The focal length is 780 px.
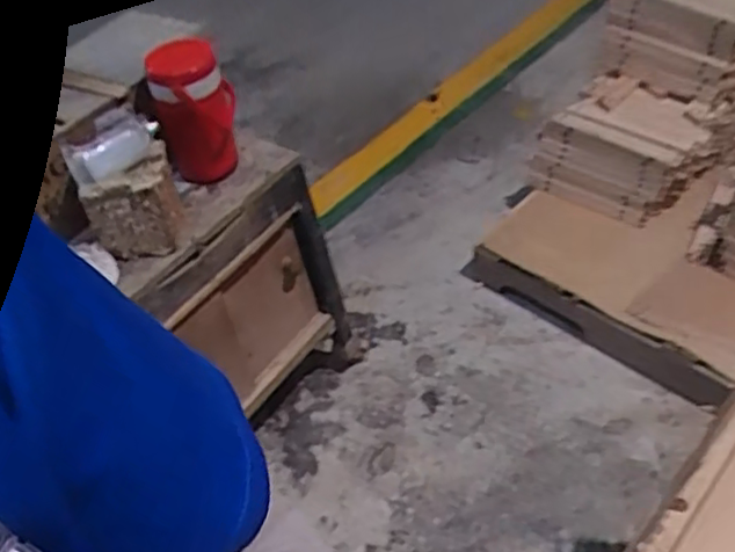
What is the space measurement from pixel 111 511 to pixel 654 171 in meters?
1.514

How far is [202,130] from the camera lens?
3.898 feet

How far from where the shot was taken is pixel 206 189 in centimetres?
123.9

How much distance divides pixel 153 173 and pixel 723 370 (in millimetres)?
1073

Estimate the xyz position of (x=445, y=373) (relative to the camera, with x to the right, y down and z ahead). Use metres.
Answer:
(0.165, 0.207, 1.639)

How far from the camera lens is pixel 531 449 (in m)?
1.484

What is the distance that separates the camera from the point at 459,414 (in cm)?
155.2

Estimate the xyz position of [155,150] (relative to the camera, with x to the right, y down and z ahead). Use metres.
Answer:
(-0.297, -0.177, 1.091)

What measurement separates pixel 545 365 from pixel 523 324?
12.1 cm

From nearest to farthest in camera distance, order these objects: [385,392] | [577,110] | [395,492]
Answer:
1. [395,492]
2. [385,392]
3. [577,110]

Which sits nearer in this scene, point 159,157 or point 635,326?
point 159,157

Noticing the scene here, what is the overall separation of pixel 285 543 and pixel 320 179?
165.5cm

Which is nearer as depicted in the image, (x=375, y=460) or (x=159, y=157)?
(x=159, y=157)

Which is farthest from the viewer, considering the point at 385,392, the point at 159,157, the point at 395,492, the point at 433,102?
the point at 433,102

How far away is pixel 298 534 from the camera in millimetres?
332

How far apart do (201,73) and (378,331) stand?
77.4 cm

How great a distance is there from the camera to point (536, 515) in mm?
1394

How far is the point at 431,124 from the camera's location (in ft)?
7.582

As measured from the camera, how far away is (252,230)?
1.264m

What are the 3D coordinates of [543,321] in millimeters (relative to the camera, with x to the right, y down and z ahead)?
(384, 100, 1697)

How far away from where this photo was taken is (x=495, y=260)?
1756 mm

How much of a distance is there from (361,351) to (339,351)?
0.096m

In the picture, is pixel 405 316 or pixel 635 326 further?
pixel 405 316
